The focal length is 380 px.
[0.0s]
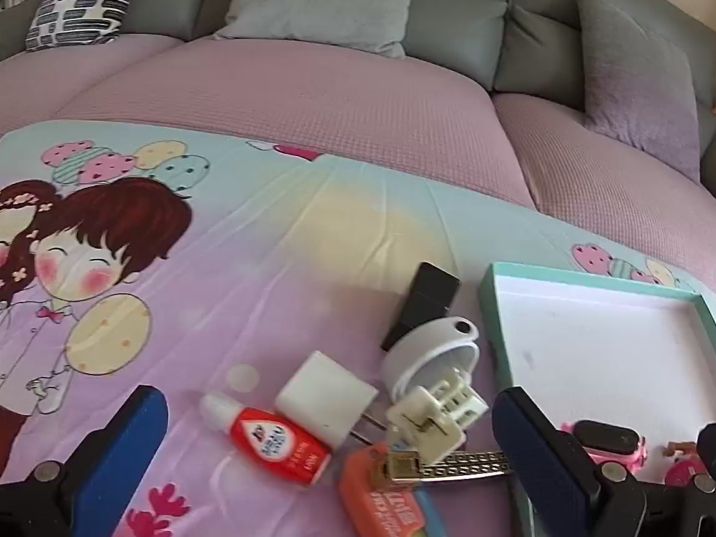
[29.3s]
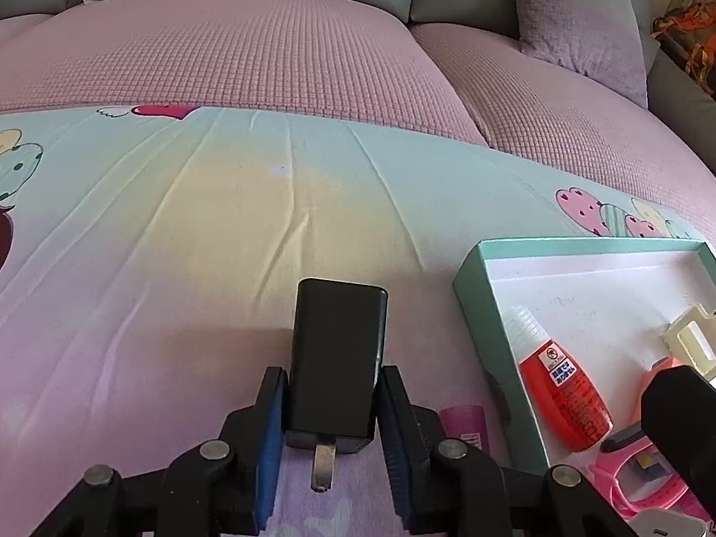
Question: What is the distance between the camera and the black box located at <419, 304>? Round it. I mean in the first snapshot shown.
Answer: 23 cm or so.

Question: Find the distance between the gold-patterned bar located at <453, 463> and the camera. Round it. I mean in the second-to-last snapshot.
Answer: Somewhere near 17 cm.

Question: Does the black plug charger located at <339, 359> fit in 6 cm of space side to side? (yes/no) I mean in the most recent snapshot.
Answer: Yes.

